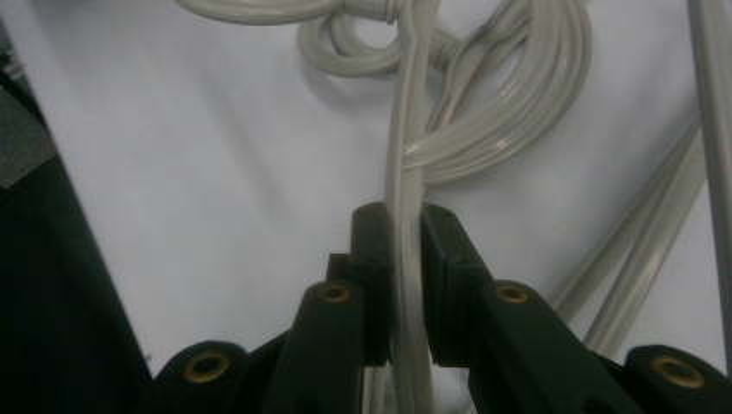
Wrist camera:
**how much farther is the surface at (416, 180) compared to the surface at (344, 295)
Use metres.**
0.039

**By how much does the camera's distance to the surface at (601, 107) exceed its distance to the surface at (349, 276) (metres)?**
0.103

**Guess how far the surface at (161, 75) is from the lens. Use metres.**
0.217

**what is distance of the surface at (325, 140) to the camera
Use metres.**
0.195

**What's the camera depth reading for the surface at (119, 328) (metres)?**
0.234

